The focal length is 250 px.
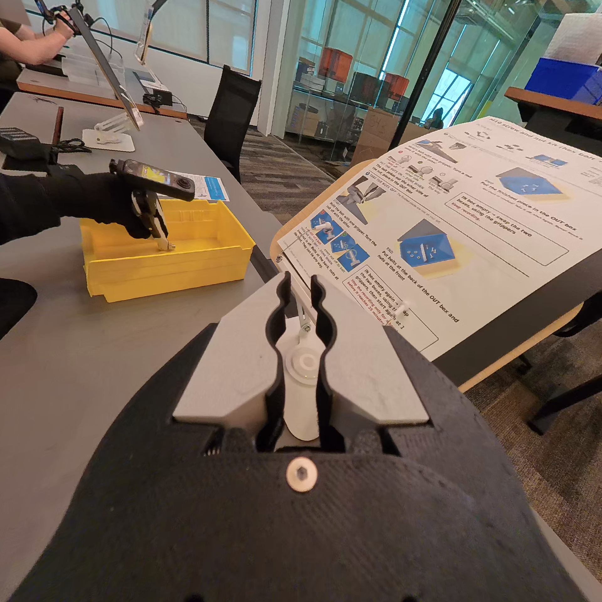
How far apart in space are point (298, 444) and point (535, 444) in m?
1.612

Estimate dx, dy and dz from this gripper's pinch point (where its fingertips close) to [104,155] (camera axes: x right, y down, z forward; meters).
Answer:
(-0.730, -0.524, 0.783)

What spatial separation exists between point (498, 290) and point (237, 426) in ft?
0.939

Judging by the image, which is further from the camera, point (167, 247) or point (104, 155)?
point (104, 155)

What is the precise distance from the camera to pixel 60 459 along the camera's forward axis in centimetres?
29.2

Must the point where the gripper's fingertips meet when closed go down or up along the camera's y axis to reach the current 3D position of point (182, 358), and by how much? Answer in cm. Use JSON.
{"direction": "down", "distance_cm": 3.3}

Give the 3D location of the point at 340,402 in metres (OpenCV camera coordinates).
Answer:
(0.011, 0.028, 0.069)

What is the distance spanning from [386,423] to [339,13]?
6.264 metres

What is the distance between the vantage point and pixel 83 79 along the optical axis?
1453 mm

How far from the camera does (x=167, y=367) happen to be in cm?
7.7

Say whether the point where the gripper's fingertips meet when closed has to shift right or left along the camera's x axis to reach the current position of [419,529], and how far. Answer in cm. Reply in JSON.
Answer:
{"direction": "right", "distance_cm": 2.0}

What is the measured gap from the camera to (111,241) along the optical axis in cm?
56.3

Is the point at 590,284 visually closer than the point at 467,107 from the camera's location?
Yes

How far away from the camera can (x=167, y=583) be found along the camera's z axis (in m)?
0.037

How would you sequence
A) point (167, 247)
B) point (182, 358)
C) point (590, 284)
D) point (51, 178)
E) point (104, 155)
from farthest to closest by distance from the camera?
point (104, 155) → point (167, 247) → point (51, 178) → point (590, 284) → point (182, 358)

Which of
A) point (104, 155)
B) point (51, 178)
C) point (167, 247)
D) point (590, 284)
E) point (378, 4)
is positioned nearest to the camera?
point (590, 284)

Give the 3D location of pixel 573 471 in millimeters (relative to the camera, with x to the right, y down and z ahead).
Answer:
(1334, 835, 1235)

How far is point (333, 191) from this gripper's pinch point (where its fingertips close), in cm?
31.2

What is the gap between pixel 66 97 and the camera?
1.315 meters

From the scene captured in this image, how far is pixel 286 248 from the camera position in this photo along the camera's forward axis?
15.89 inches

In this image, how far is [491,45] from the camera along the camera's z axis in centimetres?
423.5

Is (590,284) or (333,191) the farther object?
(333,191)

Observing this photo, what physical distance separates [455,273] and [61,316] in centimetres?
58.7

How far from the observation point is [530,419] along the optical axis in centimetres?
137.5

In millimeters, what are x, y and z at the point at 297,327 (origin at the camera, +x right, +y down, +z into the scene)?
(-8, 56, 527)

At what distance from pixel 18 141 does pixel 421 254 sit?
1.142m

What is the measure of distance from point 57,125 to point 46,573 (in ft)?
5.183
